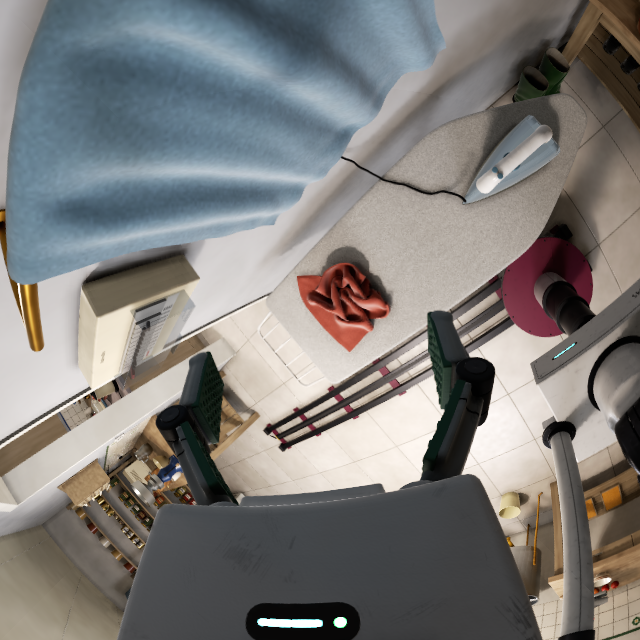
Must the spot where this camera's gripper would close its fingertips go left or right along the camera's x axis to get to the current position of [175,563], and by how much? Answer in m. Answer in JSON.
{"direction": "left", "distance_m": 0.029}

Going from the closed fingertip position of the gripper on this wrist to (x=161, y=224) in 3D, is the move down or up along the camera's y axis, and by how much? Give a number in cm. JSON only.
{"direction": "up", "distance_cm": 8.8}

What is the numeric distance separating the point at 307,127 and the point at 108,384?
97.75 inches

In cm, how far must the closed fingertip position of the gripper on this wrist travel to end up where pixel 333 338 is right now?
78.0

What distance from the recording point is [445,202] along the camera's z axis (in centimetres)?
64.9

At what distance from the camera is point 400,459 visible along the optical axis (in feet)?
6.943

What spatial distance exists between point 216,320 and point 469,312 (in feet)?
4.291

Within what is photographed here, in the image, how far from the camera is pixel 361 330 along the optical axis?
2.874 ft

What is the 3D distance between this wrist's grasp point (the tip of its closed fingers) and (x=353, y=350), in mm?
771

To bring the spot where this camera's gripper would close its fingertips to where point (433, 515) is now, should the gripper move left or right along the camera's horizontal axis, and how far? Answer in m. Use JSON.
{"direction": "right", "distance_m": 0.022}

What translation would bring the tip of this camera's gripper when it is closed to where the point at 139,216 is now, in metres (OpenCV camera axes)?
(-0.120, -0.087, 0.009)

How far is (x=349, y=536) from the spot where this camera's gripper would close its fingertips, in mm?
114

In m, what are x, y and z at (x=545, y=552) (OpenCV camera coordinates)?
(1.861, 1.919, 1.426)

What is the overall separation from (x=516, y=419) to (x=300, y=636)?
2097 millimetres

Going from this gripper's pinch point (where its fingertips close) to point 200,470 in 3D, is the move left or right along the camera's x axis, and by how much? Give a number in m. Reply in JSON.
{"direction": "left", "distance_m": 0.038}

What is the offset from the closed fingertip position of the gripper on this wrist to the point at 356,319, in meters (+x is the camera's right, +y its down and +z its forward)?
(0.105, -0.020, 0.698)

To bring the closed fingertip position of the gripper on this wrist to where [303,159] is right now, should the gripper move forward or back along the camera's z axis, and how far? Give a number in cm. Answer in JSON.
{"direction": "forward", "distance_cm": 9.3}

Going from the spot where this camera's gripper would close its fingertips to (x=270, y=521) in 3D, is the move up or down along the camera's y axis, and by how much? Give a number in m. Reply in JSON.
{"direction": "down", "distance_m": 0.023}

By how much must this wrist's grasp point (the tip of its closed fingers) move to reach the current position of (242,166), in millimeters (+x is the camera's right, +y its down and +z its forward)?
(-58, -134, 43)

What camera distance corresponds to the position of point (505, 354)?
1.501 m
